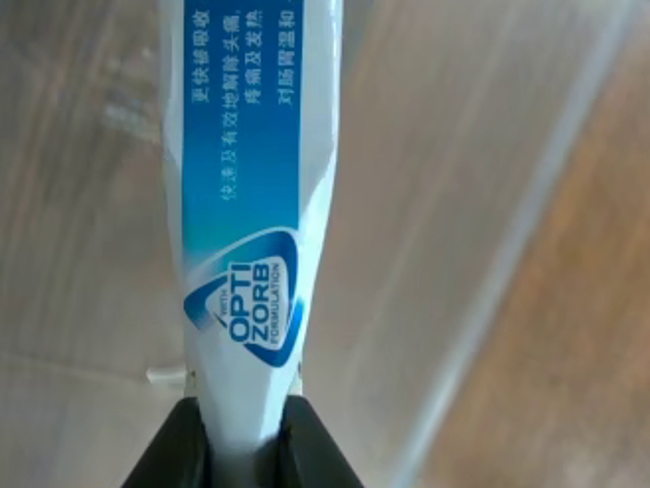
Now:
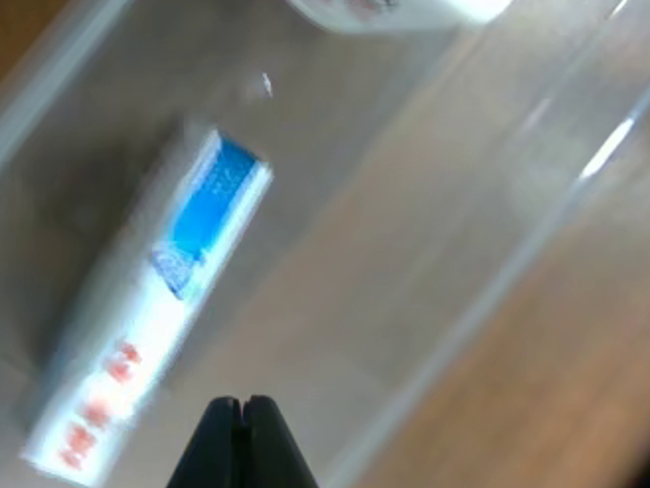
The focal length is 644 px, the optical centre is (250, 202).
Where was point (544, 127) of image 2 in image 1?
out of view
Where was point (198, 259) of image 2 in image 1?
moved
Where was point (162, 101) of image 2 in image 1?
[108, 11]
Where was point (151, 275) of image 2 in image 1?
moved
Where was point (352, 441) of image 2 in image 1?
[456, 332]
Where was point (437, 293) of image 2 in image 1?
[509, 138]
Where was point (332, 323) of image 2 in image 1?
[393, 208]
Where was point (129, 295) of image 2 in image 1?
moved
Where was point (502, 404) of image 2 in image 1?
[623, 242]
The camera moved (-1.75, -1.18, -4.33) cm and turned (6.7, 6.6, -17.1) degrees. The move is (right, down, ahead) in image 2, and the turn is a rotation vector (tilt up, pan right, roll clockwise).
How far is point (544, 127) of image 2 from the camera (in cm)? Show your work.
Match in image 1: out of view, so can't triangulate
Depth ≈ 29.2 cm
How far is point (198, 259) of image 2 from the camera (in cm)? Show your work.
Match in image 1: it moved, so can't triangulate
Depth ≈ 20.4 cm
